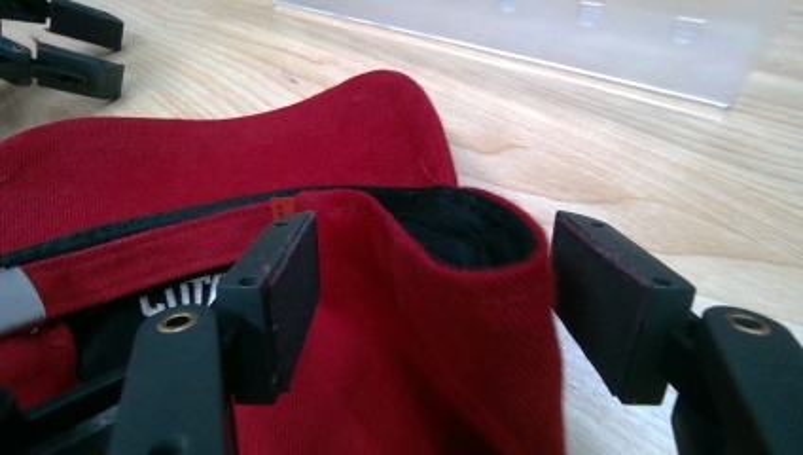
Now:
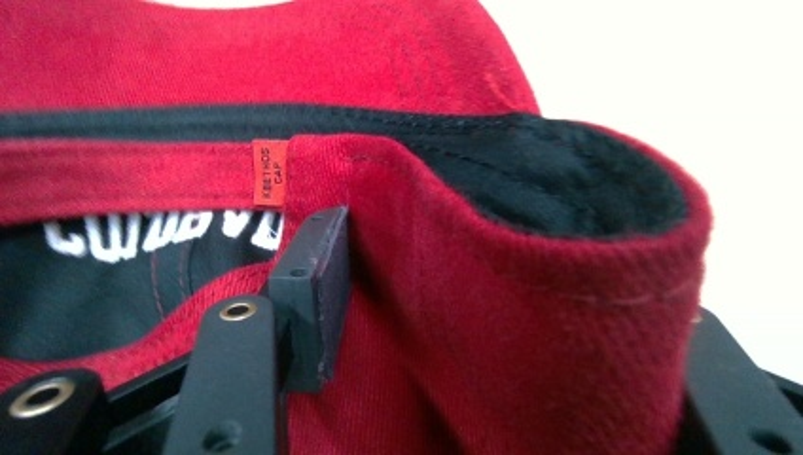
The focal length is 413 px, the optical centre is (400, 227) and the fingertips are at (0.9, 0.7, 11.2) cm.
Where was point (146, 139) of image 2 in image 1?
[201, 216]
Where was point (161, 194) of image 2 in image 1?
[218, 252]
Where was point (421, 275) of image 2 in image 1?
[403, 296]
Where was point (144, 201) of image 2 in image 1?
[208, 260]
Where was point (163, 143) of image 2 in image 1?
[212, 216]
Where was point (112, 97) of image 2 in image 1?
[177, 200]
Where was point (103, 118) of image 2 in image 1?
[172, 214]
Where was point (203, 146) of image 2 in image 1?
[238, 211]
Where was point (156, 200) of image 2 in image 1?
[215, 257]
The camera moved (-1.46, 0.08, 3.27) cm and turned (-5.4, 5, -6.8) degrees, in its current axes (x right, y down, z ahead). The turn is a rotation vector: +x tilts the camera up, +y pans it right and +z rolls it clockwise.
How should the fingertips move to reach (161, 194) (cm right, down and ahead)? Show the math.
Match in image 1: (218, 252)
Lens distortion: small, but the parallax is too slight for a reliable depth
Depth by eye ≈ 11.5 cm
Right of the camera = (x - centre x) · depth / focal length = (161 - 400) · 11.5 / 413 = -6.7 cm
Down from the camera = (y - centre y) · depth / focal length = (194 - 227) · 11.5 / 413 = -0.9 cm
From the fingertips = (right, down, depth) - fingertips = (-6.7, -0.9, 11.5) - (0.9, 0.7, 11.2) = (-7.6, -1.6, 0.3) cm
If I closed now, would that point be between the fingertips? no
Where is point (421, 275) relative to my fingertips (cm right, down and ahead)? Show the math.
Match in image 1: (403, 296)
Lens distortion: small
Without the rotation = (403, 296) rotated by (5.4, -5, 6.8) degrees = (361, 254)
Shift in x = 361 - 421 = -60 px
Pixels from centre = 361 - 400 = -39 px
Depth = (focal length · move right - pixels from centre · move ahead) / shift = (413 · (-1.46) - (-39) · 3.27) / (-60) = (-602.98 - (-127.53)) / (-60) = -475.45 / (-60) = 7.9 cm
Right of the camera = (x - centre x) · depth / focal length = (421 - 400) · 7.9 / 413 = 0.4 cm
Down from the camera = (y - centre y) · depth / focal length = (275 - 227) · 7.9 / 413 = 0.9 cm
From the fingertips = (right, down, depth) - fingertips = (0.4, 0.9, 7.9) - (0.9, 0.7, 11.2) = (-0.5, 0.2, -3.3) cm
If I closed now, would that point be between the fingertips? maybe
